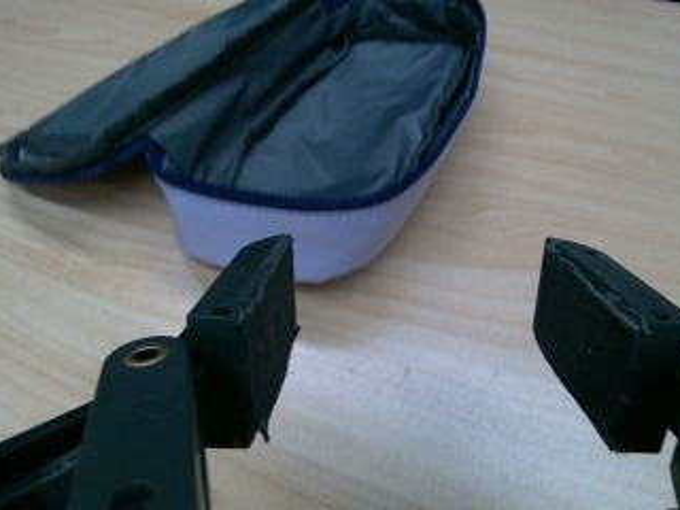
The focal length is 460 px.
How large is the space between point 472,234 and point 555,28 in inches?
9.22

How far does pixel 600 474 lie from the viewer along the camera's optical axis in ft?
0.470

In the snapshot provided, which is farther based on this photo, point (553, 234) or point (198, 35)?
point (198, 35)

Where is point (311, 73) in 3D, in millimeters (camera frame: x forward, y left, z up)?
(287, 17, 112)

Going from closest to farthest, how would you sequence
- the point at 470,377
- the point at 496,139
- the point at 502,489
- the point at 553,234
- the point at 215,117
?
the point at 502,489, the point at 470,377, the point at 553,234, the point at 215,117, the point at 496,139

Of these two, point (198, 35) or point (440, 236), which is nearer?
point (440, 236)

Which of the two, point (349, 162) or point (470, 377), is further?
point (349, 162)

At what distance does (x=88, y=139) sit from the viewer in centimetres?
20.2

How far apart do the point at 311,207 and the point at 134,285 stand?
91 mm

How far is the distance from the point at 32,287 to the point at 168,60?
0.405 ft

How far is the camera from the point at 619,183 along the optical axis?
23.0 centimetres

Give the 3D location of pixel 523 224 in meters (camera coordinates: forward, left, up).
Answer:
(0.214, -0.088, 0.015)

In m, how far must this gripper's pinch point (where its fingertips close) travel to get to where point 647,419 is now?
0.056

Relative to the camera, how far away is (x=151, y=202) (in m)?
0.234

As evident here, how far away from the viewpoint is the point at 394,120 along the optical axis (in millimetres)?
253

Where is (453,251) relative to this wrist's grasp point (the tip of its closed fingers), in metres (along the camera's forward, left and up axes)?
(0.094, -0.033, 0.008)

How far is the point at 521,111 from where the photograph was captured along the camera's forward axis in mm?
272

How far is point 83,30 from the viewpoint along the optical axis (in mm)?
355

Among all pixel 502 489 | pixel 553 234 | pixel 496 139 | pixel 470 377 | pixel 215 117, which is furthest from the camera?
pixel 496 139

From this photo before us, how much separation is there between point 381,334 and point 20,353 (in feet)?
0.449

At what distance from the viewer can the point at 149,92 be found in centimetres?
21.5

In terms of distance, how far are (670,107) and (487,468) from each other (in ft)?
0.849

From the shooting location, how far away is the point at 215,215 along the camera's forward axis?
175 mm

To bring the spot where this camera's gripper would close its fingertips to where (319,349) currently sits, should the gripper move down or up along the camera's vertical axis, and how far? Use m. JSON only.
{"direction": "down", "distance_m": 0.030}

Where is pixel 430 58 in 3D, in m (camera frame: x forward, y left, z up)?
(0.289, -0.058, 0.125)

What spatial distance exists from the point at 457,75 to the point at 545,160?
0.230ft

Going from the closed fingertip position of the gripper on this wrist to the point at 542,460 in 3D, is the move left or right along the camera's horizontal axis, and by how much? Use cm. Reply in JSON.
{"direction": "right", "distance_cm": 4.9}
